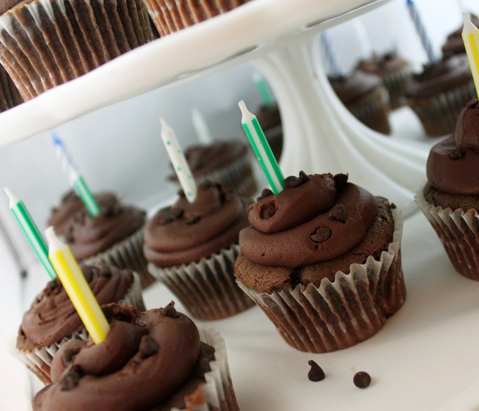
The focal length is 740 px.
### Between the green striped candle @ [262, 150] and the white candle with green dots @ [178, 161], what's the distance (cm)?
6.5

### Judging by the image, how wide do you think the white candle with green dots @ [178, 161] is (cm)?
0.7

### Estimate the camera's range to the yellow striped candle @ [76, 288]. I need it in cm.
25.0

